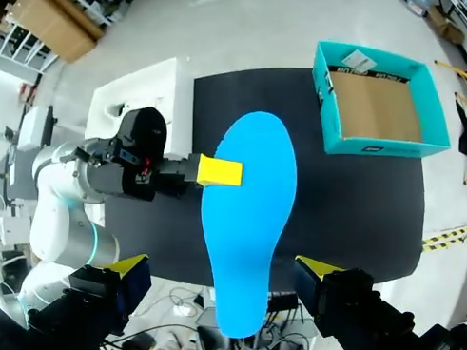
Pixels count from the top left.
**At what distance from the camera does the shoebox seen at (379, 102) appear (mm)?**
462

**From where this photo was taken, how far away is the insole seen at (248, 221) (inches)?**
7.2

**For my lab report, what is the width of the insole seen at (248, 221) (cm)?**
7.9

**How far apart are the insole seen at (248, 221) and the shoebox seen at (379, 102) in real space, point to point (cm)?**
63.7

